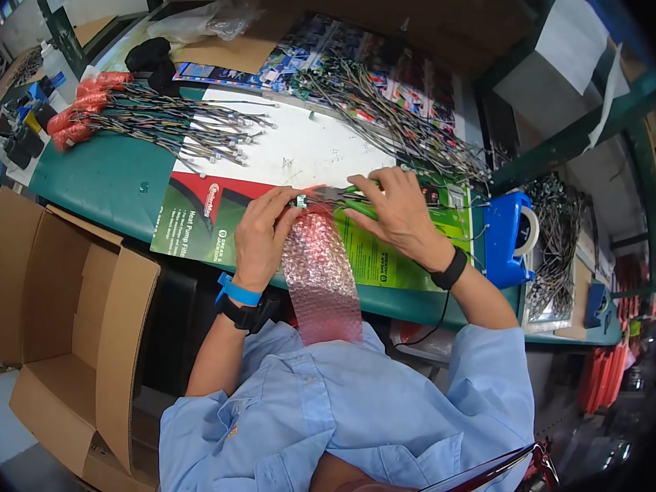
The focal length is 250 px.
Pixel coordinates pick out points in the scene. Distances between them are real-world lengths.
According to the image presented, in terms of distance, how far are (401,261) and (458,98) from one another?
481 millimetres

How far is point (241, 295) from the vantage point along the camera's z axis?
0.313 metres

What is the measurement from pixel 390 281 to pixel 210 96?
0.475m

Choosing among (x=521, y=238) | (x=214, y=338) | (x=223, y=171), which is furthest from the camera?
(x=521, y=238)

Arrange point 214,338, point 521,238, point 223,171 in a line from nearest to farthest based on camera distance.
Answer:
point 214,338, point 223,171, point 521,238

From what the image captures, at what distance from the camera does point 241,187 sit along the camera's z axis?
37.0 cm

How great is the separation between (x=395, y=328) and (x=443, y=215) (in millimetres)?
440

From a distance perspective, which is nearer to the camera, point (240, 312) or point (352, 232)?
point (240, 312)

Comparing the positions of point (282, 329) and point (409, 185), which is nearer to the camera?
point (409, 185)

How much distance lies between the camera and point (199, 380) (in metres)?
0.288

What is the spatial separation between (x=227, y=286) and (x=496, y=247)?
52.1cm

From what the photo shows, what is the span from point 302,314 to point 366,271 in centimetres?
12.2

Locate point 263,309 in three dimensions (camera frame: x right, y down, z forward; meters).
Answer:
(-0.093, 0.092, 0.350)

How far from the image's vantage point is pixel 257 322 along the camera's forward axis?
1.159 ft

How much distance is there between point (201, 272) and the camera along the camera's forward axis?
598 mm

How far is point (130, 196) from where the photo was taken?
0.316m

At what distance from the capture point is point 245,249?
30.8 cm

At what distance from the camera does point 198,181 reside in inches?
13.83

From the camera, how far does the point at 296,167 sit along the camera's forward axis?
15.78 inches

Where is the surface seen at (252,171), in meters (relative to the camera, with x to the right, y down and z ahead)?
(-0.120, -0.120, 0.379)

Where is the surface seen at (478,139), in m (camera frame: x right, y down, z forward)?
(0.381, -0.263, 0.508)

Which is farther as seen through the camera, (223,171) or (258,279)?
(223,171)

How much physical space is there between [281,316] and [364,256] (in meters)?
0.232
